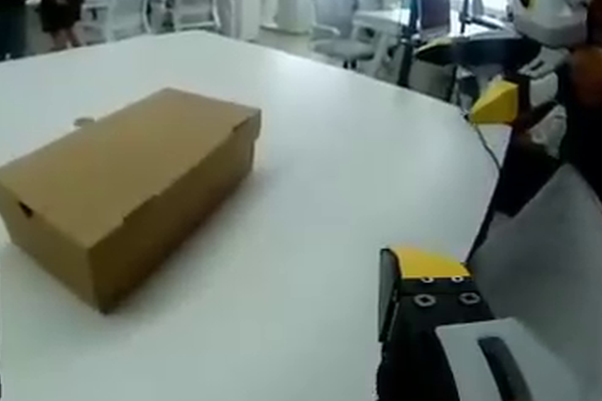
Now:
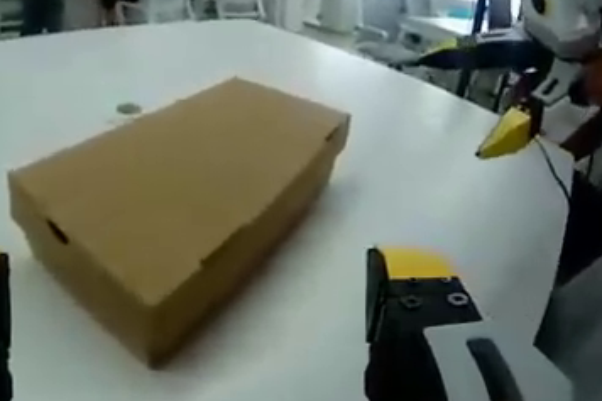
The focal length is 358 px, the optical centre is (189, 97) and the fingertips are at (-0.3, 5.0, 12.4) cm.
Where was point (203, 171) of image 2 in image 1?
[132, 159]
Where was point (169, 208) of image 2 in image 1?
[105, 186]
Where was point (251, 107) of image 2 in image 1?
[176, 109]
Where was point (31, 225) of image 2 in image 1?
[7, 210]
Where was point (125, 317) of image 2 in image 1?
[74, 268]
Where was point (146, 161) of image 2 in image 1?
[90, 155]
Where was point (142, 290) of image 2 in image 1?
[82, 237]
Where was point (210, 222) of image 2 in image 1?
[133, 191]
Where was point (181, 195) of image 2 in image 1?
[115, 176]
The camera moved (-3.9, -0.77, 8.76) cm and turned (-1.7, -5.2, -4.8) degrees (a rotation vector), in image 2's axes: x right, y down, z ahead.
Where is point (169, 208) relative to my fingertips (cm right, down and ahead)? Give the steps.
In image 1: (105, 186)
Lens distortion: small
Corrected for the turn = (105, 186) rotated by (1.7, 5.2, 4.8) degrees = (133, 168)
Parallax in y = 168 - 208 = -40 px
Pixels from centre = 168 - 97 = 71 px
Depth = (focal length * move down - pixels from centre * move ahead) / parallax = (358 * (-0.77) - 71 * 8.76) / (-40) = (-275.66 - 621.96) / (-40) = -897.62 / (-40) = 22.4 cm
Right of the camera ~ -1.2 cm
Down from the camera ~ 7.2 cm
Offset = (right, down, depth) - fingertips = (-1.2, 7.2, 22.4) - (-0.3, 5.0, 12.4) = (-0.9, 2.2, 10.0) cm
If I closed now, would that point be between the fingertips? no
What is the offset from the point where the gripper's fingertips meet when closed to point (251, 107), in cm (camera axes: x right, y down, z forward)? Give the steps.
In image 1: (176, 109)
Lens distortion: small
Corrected for the turn = (176, 109) rotated by (1.7, 5.2, 4.8) degrees = (208, 99)
Parallax in x = 208 - 251 = -43 px
Pixels from centre = 208 - 189 = 19 px
Depth = (focal length * move right - pixels from centre * move ahead) / parallax = (358 * (-3.9) - 19 * 8.76) / (-43) = (-1396.2 - 166.44) / (-43) = -1562.64 / (-43) = 36.3 cm
Right of the camera = (x - centre x) * depth / focal length = (251 - 189) * 36.3 / 358 = 6.3 cm
Down from the camera = (y - centre y) * depth / focal length = (107 - 97) * 36.3 / 358 = 1.0 cm
Offset = (right, down, depth) - fingertips = (6.3, 1.0, 36.3) - (-0.3, 5.0, 12.4) = (6.6, -4.0, 23.9) cm
If I closed now, would that point be between the fingertips? no
